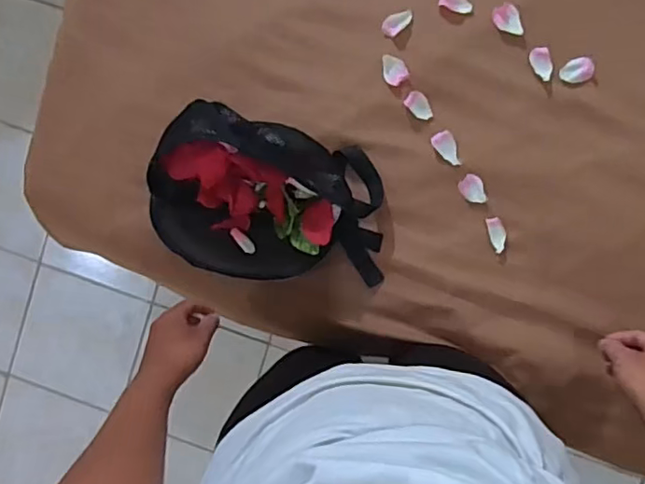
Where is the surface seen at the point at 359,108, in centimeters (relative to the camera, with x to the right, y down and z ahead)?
(4.9, -17.4, 75.1)

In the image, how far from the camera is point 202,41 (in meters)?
0.753

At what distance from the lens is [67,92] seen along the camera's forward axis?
30.78 inches

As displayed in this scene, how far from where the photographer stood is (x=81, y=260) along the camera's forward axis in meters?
1.416

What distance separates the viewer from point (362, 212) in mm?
750

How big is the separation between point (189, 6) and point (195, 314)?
0.393 meters

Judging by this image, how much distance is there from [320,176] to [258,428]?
316 mm

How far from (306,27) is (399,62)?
0.421 ft

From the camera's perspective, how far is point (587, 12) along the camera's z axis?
687mm

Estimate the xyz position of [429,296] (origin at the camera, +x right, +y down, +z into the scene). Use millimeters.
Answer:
(142, 72, 765)

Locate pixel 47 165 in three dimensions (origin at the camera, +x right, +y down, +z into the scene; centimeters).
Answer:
(-38.5, -10.7, 82.1)

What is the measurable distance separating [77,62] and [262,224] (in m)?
0.329

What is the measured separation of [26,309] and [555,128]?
4.244ft

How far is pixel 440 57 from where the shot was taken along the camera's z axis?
73.2cm

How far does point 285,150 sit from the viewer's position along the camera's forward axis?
2.321ft

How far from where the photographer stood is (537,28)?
2.336 ft

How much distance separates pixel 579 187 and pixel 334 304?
34.5cm

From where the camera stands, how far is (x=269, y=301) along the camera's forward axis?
791 mm
